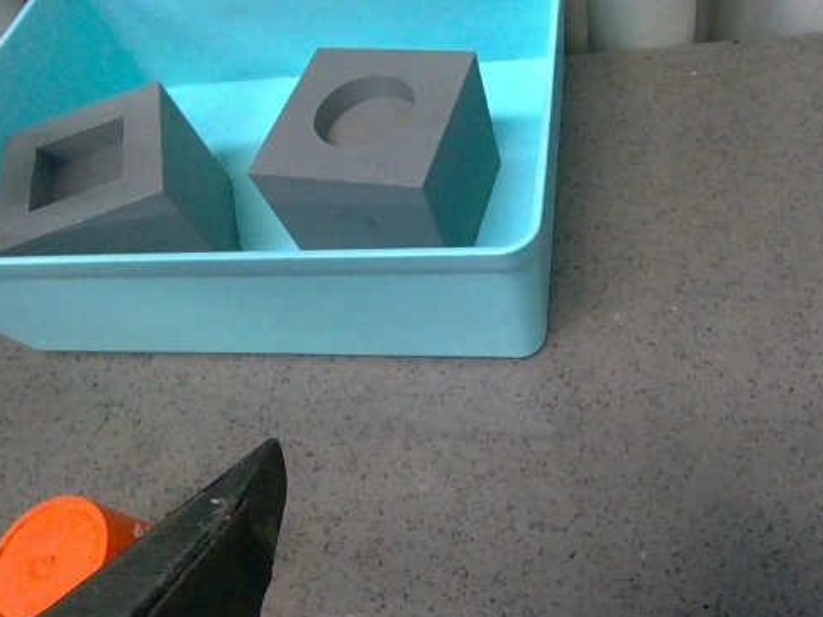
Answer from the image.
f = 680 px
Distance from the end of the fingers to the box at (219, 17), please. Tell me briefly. About 17.4 inches from the box at (219, 17).
